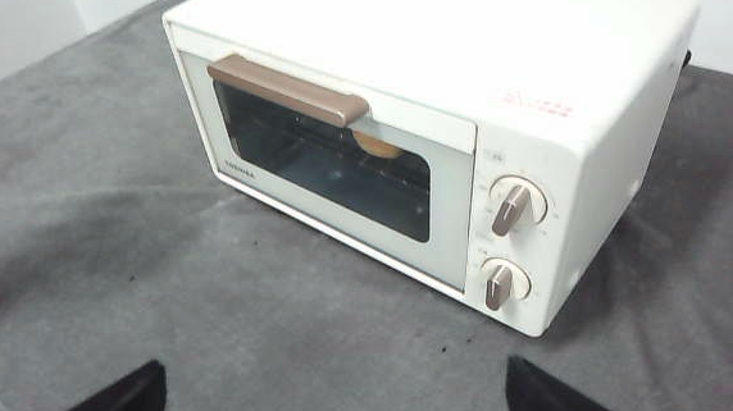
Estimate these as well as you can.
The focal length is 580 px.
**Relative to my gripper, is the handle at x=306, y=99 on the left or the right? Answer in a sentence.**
To bring the tool in line with the handle at x=306, y=99, nudge it left.

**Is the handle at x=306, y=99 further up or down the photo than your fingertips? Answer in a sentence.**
In the photo, the handle at x=306, y=99 appears further up.

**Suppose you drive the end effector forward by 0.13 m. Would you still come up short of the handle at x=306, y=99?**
yes

